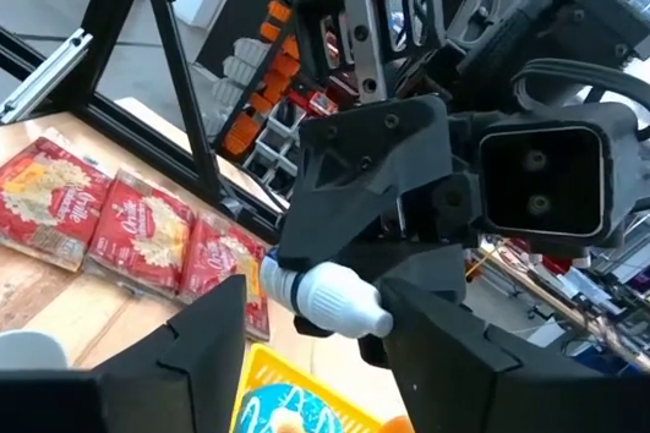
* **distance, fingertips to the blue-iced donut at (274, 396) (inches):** 7.7
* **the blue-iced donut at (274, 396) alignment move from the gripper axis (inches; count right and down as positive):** (-0.4, 6.1)
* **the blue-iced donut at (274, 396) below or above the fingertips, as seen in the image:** below
